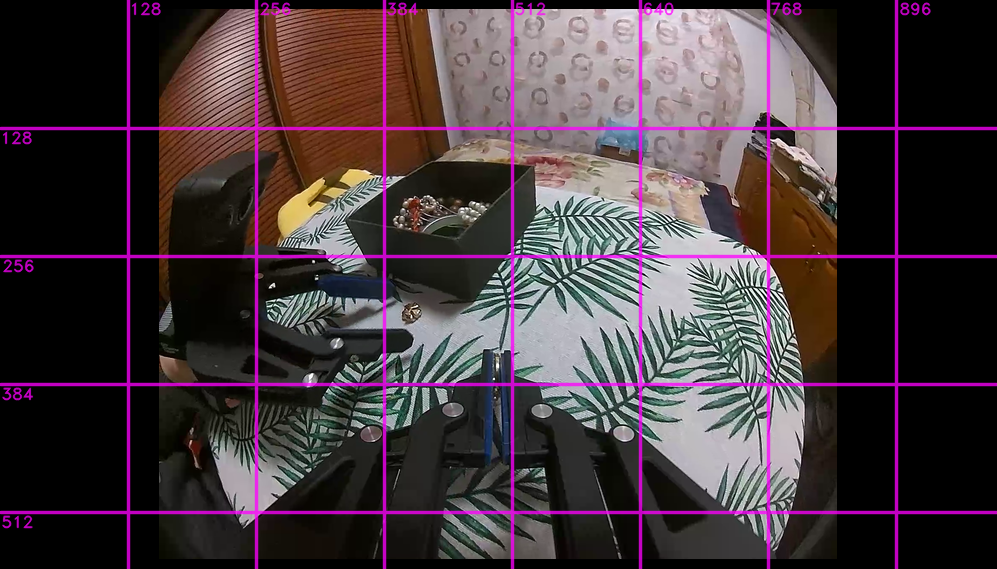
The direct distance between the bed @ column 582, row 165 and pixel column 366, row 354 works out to 120.6 centimeters.
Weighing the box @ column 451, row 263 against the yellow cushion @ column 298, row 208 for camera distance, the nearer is the box.
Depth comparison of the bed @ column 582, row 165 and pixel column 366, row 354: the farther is the bed @ column 582, row 165.
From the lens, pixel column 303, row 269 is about 14.8 centimeters away.
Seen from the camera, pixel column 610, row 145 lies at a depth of 147.0 centimeters.
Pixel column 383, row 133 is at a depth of 95.4 centimeters.
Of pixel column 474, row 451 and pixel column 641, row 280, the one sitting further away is pixel column 641, row 280.
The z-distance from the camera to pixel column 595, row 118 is 150.8 centimeters.
